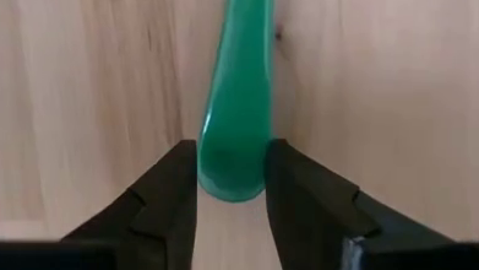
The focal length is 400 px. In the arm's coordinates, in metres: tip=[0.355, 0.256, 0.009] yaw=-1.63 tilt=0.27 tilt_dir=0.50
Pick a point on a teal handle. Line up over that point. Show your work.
Teal handle: pixel (237, 125)
Going straight down, the gripper lands at: (234, 154)
Gap right in the picture: about 0.001 m
Gap up in the picture: about 0.008 m
Picture right, in the arm's axes = (cos(yaw), sin(yaw)) = (cos(-1.63), sin(-1.63)) = (-0.059, -0.998)
Picture up, in the arm's axes = (-sin(yaw), cos(yaw)) = (0.998, -0.059)
Move = gap right * picture right + gap up * picture up = 0.001 * (-0.059, -0.998) + 0.008 * (0.998, -0.059) = (0.008, -0.001) m
New position = tip + move = (0.355, 0.256) + (0.008, -0.001) = (0.363, 0.255) m
Distance to move = sqrt(0.008^2 + (-0.001)^2) = 0.008 m
Already lined up (within 0.02 m)? 0.008 < 0.02, so yes
